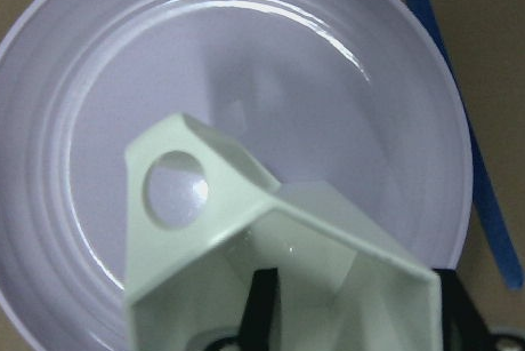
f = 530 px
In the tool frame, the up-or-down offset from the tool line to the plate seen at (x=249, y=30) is 3 inches up.
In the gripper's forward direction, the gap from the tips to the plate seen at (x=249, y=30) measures 3 inches.
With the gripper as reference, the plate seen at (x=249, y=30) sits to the left.
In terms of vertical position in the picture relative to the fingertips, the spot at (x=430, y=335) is further down.
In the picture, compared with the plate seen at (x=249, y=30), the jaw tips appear lower.
